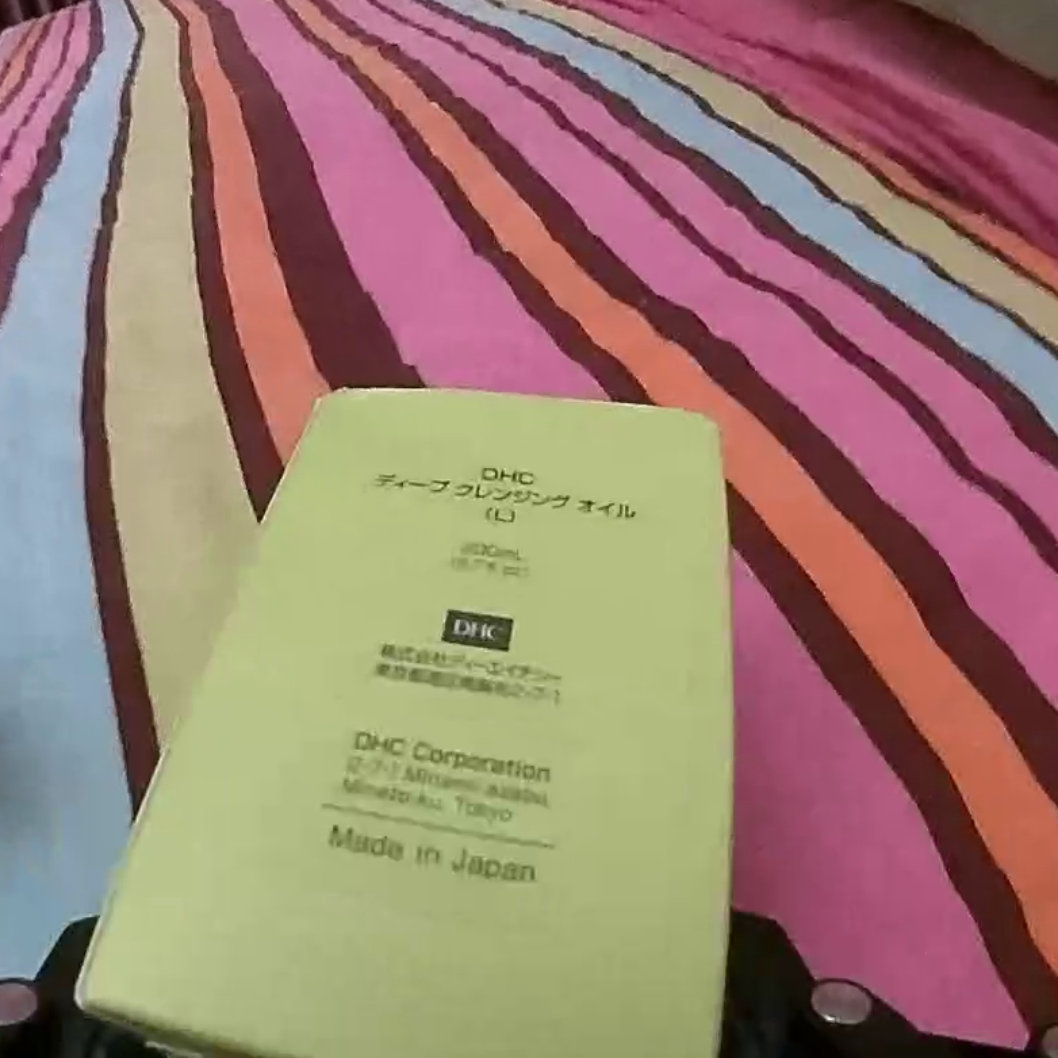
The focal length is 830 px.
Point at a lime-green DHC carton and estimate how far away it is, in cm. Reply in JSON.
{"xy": [464, 746], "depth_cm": 8.2}
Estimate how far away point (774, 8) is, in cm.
31.5
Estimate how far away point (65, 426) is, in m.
0.201
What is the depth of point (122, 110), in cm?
38.5
